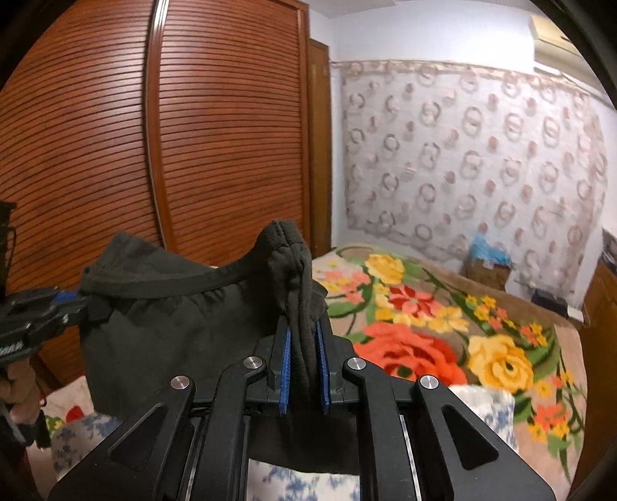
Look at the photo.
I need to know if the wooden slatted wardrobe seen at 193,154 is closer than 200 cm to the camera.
yes
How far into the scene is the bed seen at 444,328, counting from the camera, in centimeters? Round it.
75
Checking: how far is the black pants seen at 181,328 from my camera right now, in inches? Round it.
6
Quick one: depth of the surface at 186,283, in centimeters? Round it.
16
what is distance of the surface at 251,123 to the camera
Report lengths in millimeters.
803
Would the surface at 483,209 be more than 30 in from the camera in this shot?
yes
